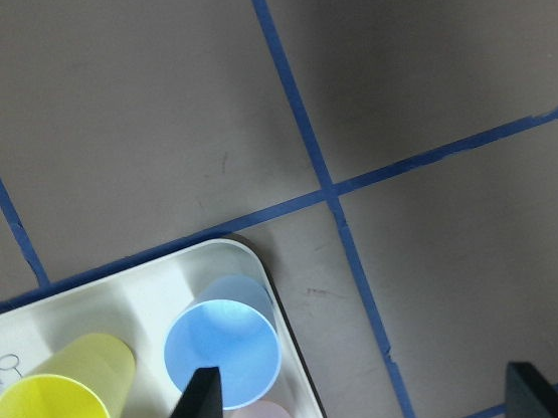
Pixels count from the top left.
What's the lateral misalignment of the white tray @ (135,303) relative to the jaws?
Left: 16.9 cm
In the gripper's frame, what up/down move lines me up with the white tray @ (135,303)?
Down: 4.6 cm
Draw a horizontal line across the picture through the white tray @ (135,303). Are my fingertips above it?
No
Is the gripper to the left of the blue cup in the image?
No
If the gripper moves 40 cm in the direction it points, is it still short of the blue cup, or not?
No
